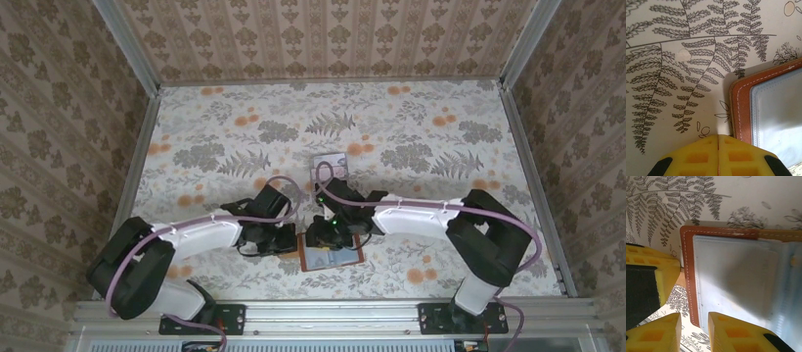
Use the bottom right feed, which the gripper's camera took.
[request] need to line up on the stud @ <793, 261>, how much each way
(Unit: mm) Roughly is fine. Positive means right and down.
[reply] (51, -42)
